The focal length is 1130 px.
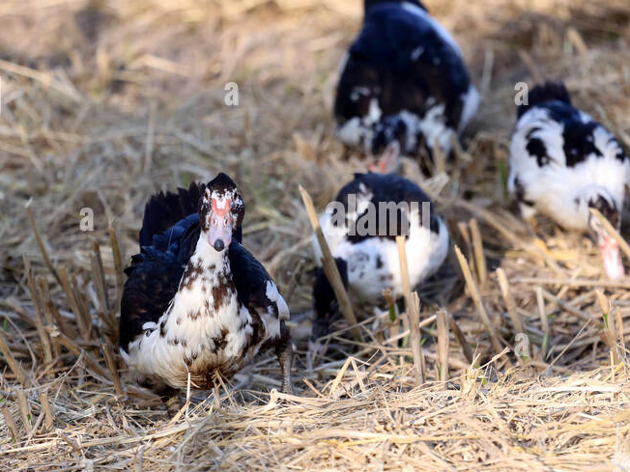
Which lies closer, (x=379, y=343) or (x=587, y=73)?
(x=379, y=343)

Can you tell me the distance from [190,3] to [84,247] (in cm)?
258

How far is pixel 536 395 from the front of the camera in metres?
3.70

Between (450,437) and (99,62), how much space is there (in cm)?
397

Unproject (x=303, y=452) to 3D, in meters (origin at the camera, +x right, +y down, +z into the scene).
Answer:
(-0.03, 0.67, 3.48)

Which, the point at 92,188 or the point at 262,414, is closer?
the point at 262,414

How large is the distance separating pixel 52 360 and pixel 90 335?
20 cm

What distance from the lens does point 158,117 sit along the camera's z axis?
6.34m

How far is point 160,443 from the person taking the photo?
366 centimetres

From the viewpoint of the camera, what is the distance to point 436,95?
5.86m

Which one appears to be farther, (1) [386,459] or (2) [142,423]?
(2) [142,423]

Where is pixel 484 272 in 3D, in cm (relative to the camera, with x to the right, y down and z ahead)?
(72, 16, 476)

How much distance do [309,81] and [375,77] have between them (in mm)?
864

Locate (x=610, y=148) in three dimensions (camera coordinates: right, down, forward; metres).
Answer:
(1.37, -0.41, 5.19)

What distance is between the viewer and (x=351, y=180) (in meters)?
5.58

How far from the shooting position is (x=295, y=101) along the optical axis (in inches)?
257

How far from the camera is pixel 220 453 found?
3.51 metres

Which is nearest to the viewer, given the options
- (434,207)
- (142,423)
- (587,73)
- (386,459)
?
(386,459)

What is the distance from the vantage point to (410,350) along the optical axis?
14.1ft

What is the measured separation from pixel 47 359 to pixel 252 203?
1.63 metres

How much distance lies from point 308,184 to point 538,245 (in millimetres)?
1203

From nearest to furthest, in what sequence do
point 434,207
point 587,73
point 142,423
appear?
point 142,423 < point 434,207 < point 587,73

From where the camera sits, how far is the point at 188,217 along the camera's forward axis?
4436 millimetres
